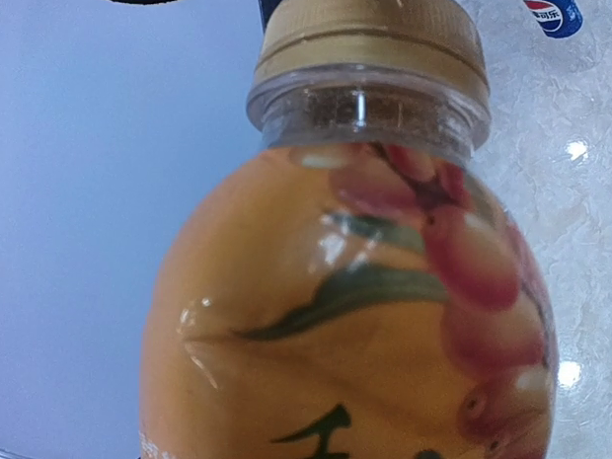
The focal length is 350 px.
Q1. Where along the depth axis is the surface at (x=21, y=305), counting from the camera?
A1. 43.1 cm.

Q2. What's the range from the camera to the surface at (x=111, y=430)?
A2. 48.8 cm.

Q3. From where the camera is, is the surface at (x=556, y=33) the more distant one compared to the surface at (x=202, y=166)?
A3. Nope.

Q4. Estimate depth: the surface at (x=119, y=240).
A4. 53.9 cm.

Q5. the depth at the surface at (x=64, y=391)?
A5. 45.3 cm.

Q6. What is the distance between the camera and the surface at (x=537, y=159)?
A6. 34.5 cm.

